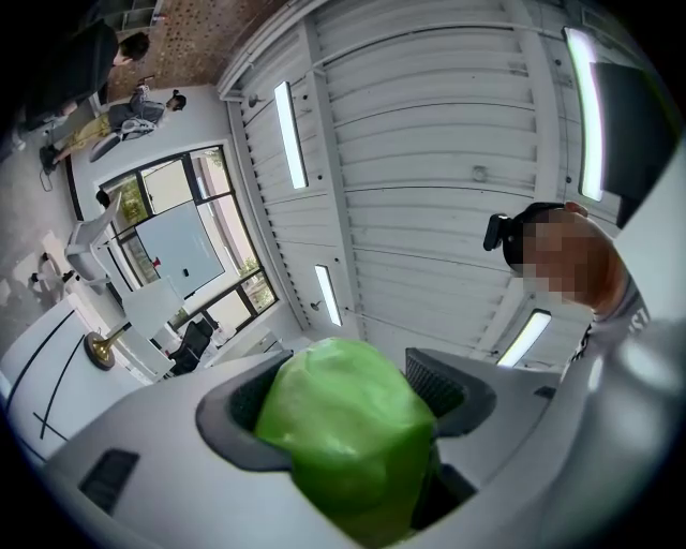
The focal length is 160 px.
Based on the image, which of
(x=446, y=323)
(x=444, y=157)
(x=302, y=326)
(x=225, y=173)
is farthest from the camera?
(x=302, y=326)

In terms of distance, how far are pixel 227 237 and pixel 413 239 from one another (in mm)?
3206

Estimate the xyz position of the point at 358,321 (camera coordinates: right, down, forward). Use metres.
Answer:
(0.233, 0.825, 2.756)

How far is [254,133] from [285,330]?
4243 mm

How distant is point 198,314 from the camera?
2.36 metres

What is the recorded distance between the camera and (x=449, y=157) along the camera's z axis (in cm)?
103.9

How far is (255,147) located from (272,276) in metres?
2.55

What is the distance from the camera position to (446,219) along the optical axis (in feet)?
4.38

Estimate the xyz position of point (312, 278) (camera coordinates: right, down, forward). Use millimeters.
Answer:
(-630, 85, 3081)

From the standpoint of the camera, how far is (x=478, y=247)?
4.190 feet

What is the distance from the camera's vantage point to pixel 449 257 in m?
1.50

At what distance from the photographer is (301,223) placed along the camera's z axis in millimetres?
2443

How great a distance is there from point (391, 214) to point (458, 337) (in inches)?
73.57

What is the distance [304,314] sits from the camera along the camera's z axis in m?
4.25

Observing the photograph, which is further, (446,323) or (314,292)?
(314,292)

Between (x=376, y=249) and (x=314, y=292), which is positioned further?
(x=314, y=292)

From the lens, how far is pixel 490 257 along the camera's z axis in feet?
4.10
